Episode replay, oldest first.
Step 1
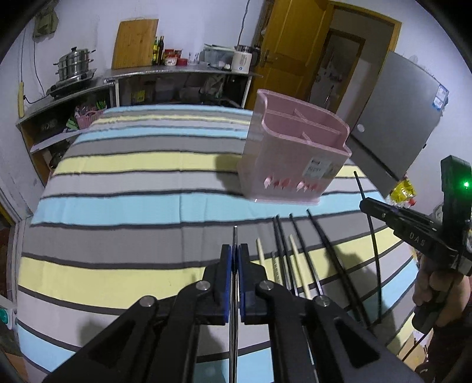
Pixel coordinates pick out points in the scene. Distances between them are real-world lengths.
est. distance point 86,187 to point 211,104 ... 136.8 cm
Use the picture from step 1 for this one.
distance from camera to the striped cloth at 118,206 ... 20.6 cm
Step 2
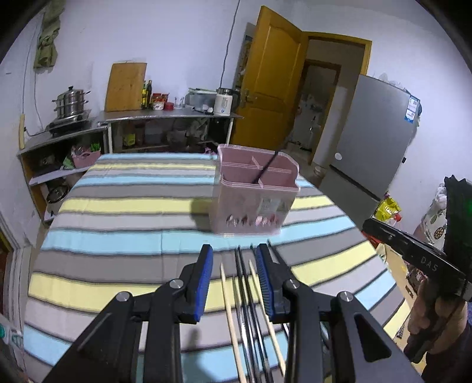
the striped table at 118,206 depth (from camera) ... 32.5 cm
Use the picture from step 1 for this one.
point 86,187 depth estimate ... 20.9 cm
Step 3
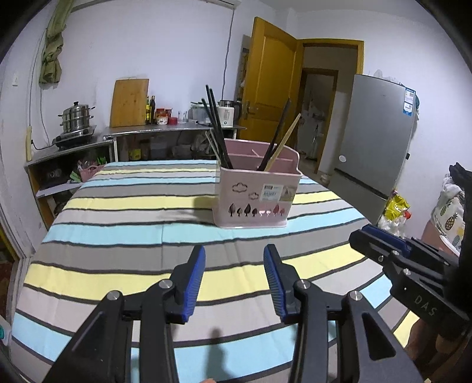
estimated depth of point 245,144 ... 34.7 cm
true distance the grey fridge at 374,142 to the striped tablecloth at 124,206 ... 133.5 cm
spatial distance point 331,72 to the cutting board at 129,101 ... 305.0 cm
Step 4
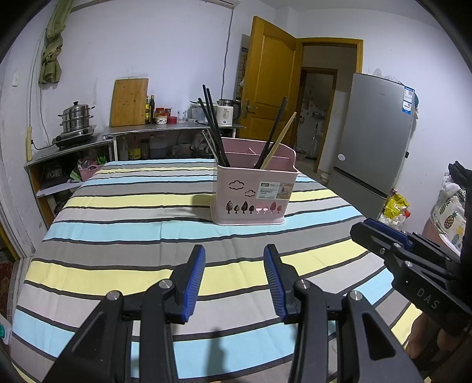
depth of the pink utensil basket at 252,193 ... 30.8 cm
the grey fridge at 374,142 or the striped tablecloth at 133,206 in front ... the striped tablecloth
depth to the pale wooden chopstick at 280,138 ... 26.4 cm
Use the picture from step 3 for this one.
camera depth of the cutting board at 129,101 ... 117.5 cm
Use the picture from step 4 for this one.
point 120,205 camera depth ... 32.4 cm
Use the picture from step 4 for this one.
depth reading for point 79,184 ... 92.2 cm
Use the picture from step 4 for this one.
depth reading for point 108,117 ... 117.2 cm
